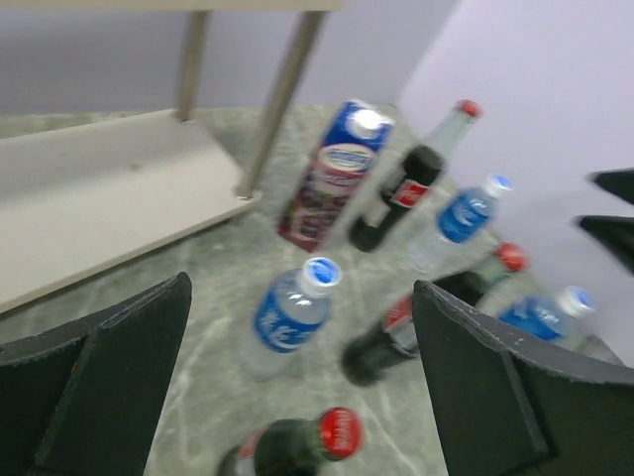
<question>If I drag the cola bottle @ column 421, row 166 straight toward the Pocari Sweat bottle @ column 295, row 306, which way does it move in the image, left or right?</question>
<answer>Left</answer>
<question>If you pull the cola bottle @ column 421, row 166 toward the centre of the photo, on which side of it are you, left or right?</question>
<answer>Left</answer>
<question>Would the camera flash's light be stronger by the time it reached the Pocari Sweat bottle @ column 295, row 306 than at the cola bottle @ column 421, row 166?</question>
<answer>Yes</answer>
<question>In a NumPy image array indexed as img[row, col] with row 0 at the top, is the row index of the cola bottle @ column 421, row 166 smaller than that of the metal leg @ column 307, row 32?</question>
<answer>No</answer>
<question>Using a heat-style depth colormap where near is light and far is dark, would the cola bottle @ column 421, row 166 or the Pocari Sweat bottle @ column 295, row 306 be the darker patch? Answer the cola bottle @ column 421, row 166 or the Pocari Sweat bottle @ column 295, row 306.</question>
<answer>The cola bottle</answer>
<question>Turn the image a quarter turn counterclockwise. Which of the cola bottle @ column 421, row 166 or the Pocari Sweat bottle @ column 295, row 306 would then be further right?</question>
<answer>The Pocari Sweat bottle</answer>
